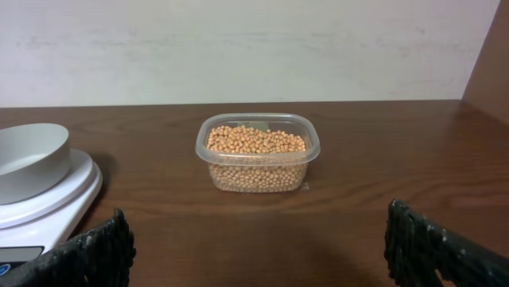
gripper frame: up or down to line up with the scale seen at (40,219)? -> Down
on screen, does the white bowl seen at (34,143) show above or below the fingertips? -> Above
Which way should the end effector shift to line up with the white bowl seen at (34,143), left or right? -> Left
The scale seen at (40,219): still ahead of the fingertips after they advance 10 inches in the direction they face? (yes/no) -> No
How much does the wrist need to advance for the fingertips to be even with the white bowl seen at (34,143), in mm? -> 241 millimeters
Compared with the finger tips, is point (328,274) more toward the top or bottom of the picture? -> Bottom
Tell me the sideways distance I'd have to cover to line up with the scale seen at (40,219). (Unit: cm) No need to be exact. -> Left 24 centimeters
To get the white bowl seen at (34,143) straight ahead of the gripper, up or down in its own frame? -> Down
